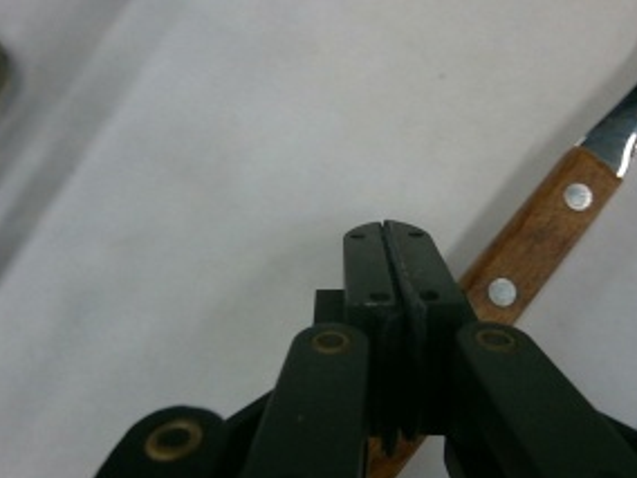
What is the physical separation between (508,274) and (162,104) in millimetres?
89

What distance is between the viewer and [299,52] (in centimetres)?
12.1

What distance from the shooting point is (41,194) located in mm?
117

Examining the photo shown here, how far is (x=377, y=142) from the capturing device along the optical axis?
0.386ft

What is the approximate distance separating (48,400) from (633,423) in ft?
0.435

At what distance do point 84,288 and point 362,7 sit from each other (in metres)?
0.096

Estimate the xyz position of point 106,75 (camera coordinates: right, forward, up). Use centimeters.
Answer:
(-5.2, 12.0, 4.0)

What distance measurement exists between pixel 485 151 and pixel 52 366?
112mm

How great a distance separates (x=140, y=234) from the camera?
0.379 feet

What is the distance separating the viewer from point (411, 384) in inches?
2.87

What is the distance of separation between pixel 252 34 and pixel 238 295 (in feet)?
0.211

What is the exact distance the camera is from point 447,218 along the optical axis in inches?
4.53

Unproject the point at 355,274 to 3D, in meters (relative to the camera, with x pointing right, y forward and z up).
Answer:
(0.006, 0.080, -0.006)

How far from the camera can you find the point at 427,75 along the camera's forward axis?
0.392 ft

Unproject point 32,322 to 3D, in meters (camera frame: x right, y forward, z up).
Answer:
(-0.064, 0.113, -0.019)

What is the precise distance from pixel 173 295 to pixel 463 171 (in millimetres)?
74

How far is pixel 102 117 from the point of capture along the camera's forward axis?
0.391 feet

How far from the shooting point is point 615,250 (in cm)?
11.4
